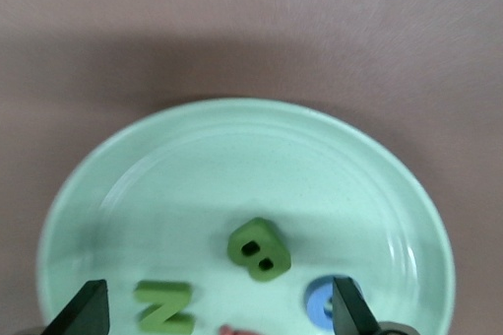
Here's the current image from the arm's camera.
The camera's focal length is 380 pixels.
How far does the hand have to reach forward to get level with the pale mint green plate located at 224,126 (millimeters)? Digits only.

23

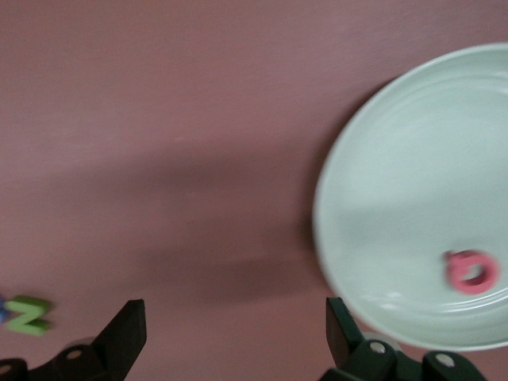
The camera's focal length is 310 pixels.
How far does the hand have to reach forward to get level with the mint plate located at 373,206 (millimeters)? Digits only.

55

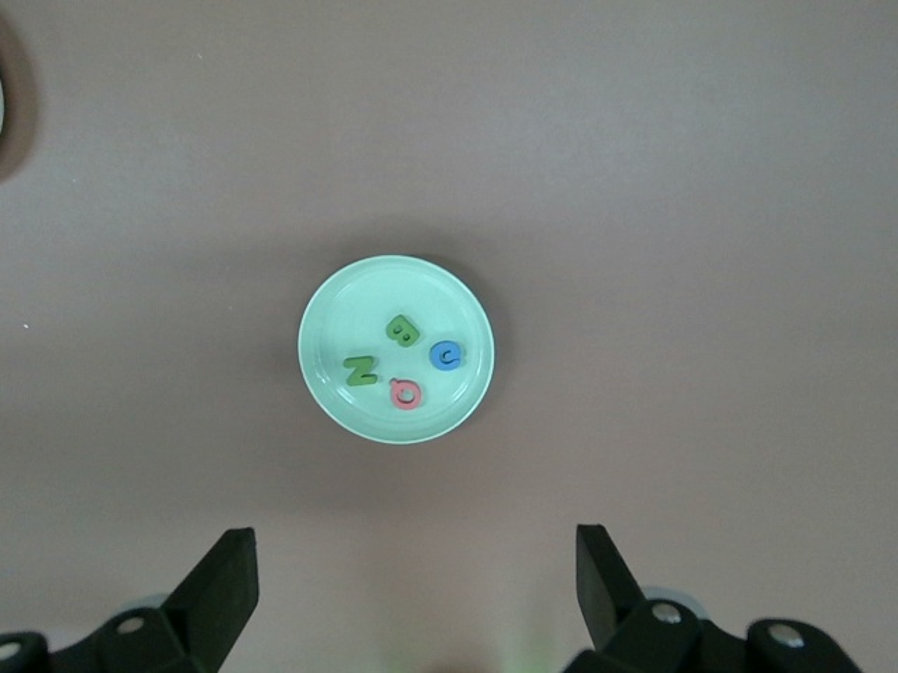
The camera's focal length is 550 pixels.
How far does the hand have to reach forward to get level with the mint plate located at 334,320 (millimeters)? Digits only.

406

